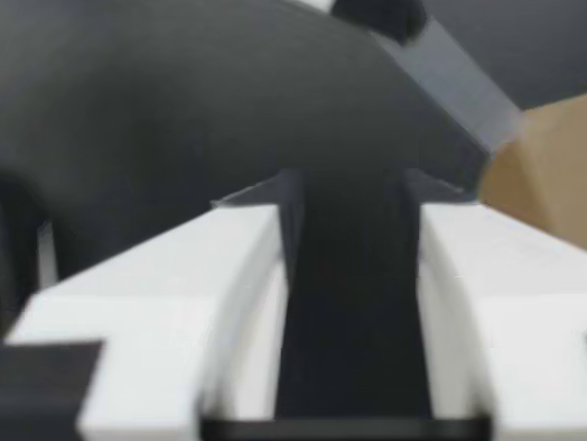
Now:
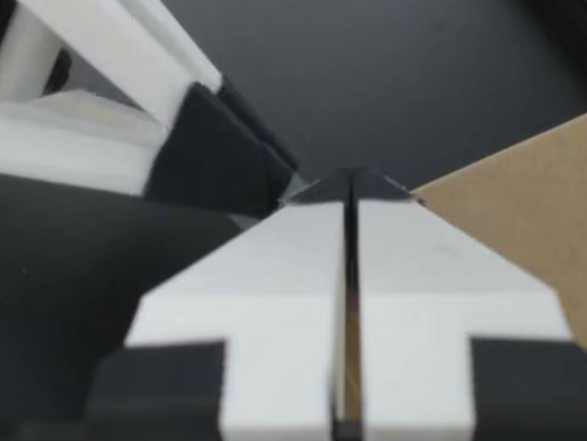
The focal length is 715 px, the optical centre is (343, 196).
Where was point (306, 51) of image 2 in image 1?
[496, 16]
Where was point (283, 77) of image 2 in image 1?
[478, 34]
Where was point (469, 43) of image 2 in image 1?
out of view
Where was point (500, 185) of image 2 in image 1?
out of view
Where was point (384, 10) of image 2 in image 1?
out of view
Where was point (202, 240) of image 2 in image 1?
[411, 140]
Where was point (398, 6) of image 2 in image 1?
out of view
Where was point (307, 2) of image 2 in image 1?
out of view
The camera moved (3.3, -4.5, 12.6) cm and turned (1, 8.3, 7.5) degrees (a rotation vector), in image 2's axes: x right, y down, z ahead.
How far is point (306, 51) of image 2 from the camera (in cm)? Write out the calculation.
Match in image 1: (496, 16)
Lens distortion: small
With the camera's turn undone = (496, 16) rotated by (-1, -8.3, -7.5) degrees = (367, 21)
Shift in x = 367 - 306 = 61 px
Pixels from centre = 367 - 343 = 24 px
Depth = (focal length * move right - pixels from centre * move ahead) / shift = (715 * 3.3 - 24 * 12.6) / 61 = (2359.5 - 302.4) / 61 = 2057.1 / 61 = 33.7 cm
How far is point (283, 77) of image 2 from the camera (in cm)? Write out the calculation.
Match in image 1: (478, 34)
Lens distortion: small
With the camera's turn undone = (478, 34) rotated by (-1, -8.3, -7.5) degrees = (352, 40)
Shift in x = 352 - 283 = 69 px
Pixels from centre = 352 - 343 = 9 px
Depth = (focal length * move right - pixels from centre * move ahead) / shift = (715 * 3.3 - 9 * 12.6) / 69 = (2359.5 - 113.4) / 69 = 2246.1 / 69 = 32.6 cm
